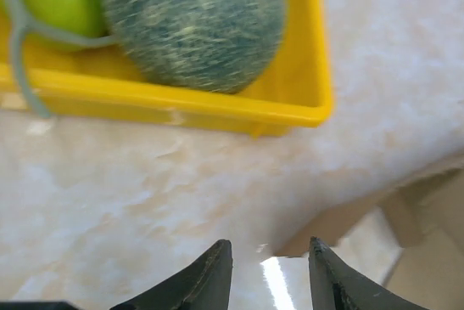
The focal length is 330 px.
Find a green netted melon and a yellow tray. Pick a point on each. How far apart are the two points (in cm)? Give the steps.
Green netted melon: pixel (213, 46), depth ≈ 18.6 cm
Yellow tray: pixel (94, 82), depth ≈ 19.1 cm
Difference in the image plane ≈ 7.2 cm
Depth difference = 19.1 - 18.6 = 0.5 cm
Distance = √(difference in the image plane² + depth difference²) = √(7.2² + 0.5²) = 7.2 cm
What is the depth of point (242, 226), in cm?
26.6
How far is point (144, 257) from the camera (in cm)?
23.5
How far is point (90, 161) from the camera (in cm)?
23.8
